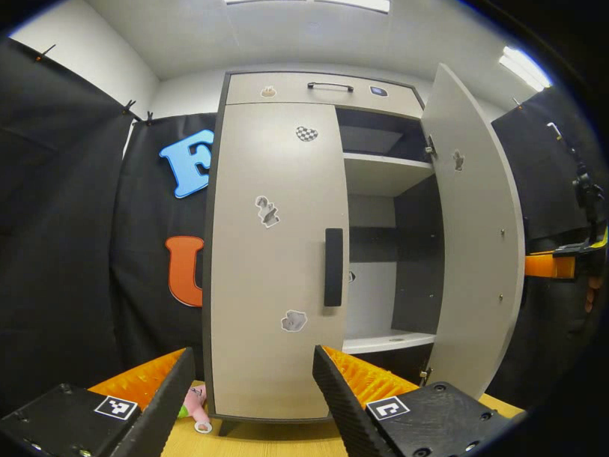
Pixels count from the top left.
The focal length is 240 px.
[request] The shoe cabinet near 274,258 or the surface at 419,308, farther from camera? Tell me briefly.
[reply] My answer is the surface at 419,308.
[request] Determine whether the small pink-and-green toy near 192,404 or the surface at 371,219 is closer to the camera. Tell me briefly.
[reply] The small pink-and-green toy near 192,404 is closest.
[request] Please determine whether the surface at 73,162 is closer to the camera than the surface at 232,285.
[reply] Nope.
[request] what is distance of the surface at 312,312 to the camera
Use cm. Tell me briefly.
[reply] The camera is 38.0 centimetres from the surface at 312,312.
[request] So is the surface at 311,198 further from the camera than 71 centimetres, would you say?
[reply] Nope.
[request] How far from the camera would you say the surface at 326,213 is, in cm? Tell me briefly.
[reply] That's 41.2 centimetres.
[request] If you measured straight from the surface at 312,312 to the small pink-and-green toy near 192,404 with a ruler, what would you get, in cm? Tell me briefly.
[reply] Around 46.0 centimetres, point to point.
